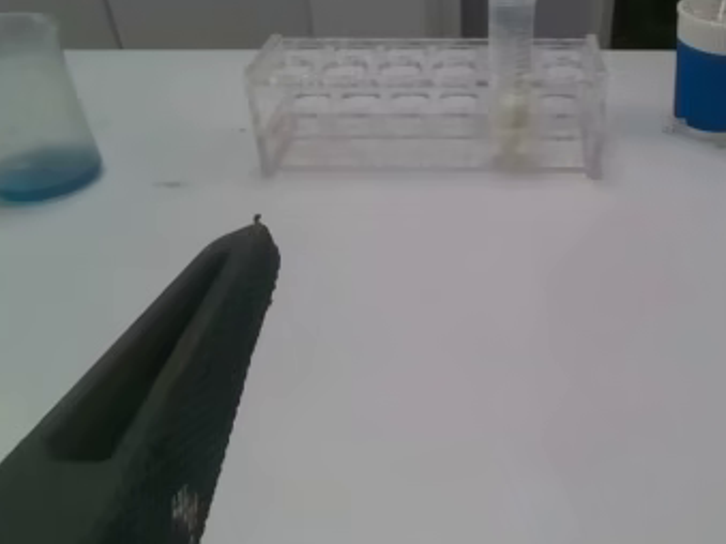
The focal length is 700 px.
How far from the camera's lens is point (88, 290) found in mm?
423

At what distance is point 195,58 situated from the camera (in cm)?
70.4

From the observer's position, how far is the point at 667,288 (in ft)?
1.20

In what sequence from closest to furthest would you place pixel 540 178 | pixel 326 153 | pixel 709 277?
pixel 709 277 < pixel 540 178 < pixel 326 153

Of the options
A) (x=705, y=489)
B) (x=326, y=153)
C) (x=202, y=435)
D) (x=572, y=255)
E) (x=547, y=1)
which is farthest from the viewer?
(x=547, y=1)

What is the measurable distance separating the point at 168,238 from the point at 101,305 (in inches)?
2.58

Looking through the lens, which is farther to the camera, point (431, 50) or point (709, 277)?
point (431, 50)

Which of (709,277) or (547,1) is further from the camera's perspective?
(547,1)

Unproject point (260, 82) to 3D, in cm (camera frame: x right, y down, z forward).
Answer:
(-6.6, -12.7, 48.6)

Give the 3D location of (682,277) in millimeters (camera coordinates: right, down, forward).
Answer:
(180, 3, 370)

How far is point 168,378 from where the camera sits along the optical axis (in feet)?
0.31

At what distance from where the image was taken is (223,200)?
1.598ft

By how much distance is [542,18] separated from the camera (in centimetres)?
123.3

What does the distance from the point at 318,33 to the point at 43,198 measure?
39.76 inches

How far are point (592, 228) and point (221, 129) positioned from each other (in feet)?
1.01

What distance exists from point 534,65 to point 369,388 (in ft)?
0.92

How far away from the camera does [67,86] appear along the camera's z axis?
1.613 ft

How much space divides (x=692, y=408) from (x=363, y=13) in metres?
1.12

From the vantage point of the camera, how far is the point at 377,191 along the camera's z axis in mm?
475

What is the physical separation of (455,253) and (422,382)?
0.10 meters

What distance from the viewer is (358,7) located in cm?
127.3

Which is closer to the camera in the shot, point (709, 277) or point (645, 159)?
point (709, 277)

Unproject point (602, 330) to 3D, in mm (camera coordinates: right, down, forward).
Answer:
(124, 30, 345)
